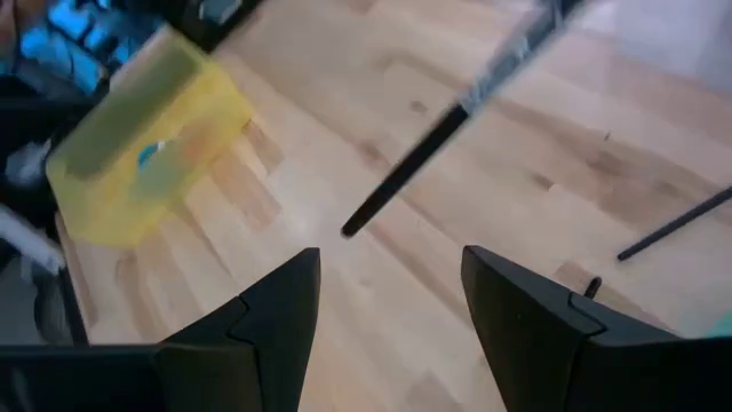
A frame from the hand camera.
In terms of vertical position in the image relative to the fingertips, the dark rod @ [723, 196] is further up.
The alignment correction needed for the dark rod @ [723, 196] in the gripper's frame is 23 cm to the right and 3 cm down.
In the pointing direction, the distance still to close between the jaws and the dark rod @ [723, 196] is 14 cm.
